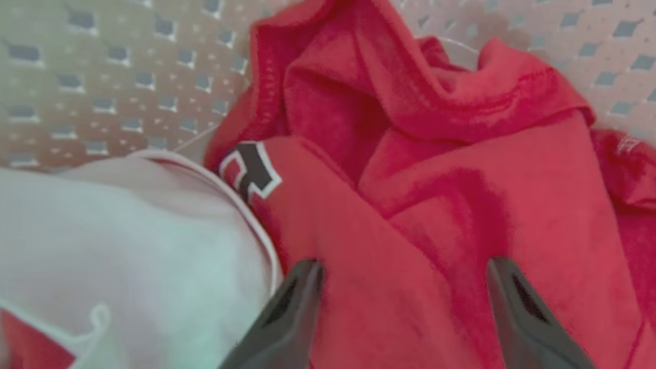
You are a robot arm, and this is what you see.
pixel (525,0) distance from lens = 13.1cm.
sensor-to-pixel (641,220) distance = 12.2cm.
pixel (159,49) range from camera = 13.0cm.
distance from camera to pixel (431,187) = 11.5cm.
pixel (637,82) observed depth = 11.7cm.
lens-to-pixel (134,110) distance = 14.0cm.
